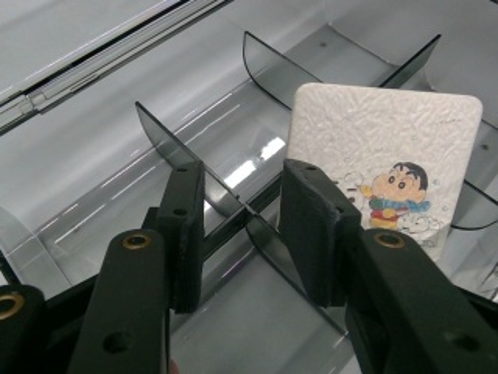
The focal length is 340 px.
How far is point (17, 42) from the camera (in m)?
0.186
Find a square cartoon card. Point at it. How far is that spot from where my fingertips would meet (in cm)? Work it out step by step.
Where the fingertips would meet: at (248, 209), depth ≈ 11.4 cm
Square cartoon card: at (385, 137), depth ≈ 10.4 cm
Ahead = object depth − fingertip depth = 10.4 − 11.4 = -1.0 cm
Right of the fingertips ≈ 4.1 cm
Down from the fingertips ≈ -2.3 cm
Straight-line distance = √(ahead² + right² + down²) = √((-1.0)² + 4.1² + (-2.3)²) = 4.8 cm
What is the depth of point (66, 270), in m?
0.124
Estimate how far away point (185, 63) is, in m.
0.175
